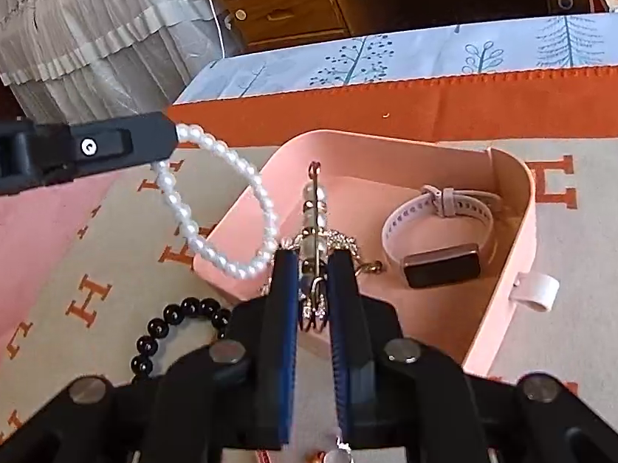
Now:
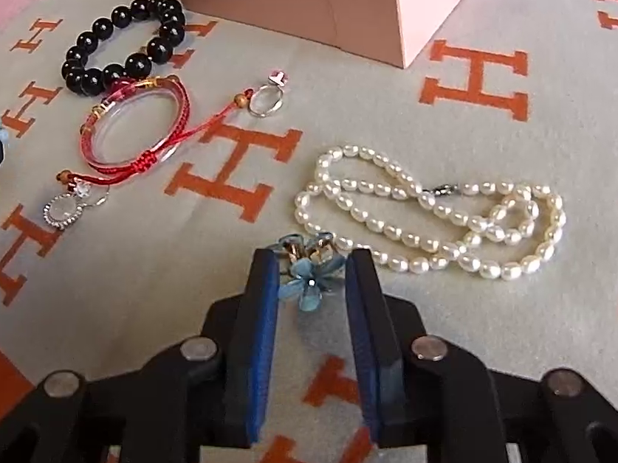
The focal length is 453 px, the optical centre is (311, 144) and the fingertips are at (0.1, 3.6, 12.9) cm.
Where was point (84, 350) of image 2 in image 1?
out of view
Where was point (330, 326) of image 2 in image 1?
out of view
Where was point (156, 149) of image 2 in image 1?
out of view
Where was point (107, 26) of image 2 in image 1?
[162, 326]
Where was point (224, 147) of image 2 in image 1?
out of view
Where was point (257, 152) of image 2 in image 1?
out of view
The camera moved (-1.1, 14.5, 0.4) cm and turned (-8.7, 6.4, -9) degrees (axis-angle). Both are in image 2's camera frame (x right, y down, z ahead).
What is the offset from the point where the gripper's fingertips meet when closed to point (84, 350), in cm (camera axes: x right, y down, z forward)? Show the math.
In image 1: out of view, so can't triangulate
Depth ≈ 13.7 cm
Right of the camera ≈ -8.2 cm
Down from the camera ≈ 7.5 cm
From the fingertips = (right, down, depth) − fingertips = (-8.2, 7.5, 13.7) − (0.1, 3.6, 12.9) = (-8.3, 3.9, 0.8) cm
Would the fingertips close on that exact spot? no
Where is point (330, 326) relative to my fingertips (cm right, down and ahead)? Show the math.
In image 1: out of view, so can't triangulate
Depth ≈ 12.9 cm
Right of the camera ≈ 0.6 cm
Down from the camera ≈ 5.5 cm
From the fingertips = (right, down, depth) − fingertips = (0.6, 5.5, 12.9) − (0.1, 3.6, 12.9) = (0.5, 1.9, 0.0) cm
Would the fingertips close on that exact spot? maybe
